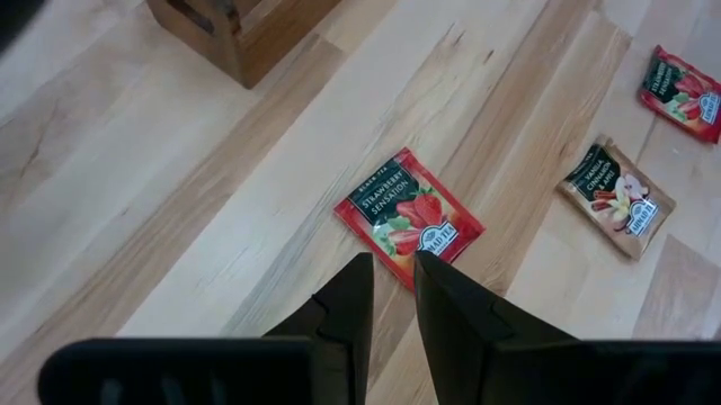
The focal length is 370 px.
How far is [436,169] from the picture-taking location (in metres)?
0.247

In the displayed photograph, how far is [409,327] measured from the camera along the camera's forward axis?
217 millimetres

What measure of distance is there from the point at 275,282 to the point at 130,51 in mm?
176

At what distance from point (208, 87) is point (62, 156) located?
92 millimetres

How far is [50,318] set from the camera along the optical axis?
7.40 inches

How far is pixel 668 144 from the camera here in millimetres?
285

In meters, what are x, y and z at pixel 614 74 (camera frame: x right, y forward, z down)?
(0.205, 0.295, -0.107)

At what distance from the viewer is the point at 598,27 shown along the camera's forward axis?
30.4cm

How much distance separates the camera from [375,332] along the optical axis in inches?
8.40

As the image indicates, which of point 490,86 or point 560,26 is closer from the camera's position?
point 490,86

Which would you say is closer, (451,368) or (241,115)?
(451,368)

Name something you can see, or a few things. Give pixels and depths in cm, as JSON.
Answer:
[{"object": "red strawberry sachet", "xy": [408, 216], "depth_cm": 23.1}]

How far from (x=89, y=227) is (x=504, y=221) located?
9.90 inches

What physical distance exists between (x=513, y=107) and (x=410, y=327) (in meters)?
0.176

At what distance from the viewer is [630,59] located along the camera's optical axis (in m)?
0.302

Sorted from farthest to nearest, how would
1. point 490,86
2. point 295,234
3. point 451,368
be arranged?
1. point 490,86
2. point 295,234
3. point 451,368

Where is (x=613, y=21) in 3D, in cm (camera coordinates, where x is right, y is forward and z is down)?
(21.5, 30.9, -15.8)

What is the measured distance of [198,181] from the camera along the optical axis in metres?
0.218
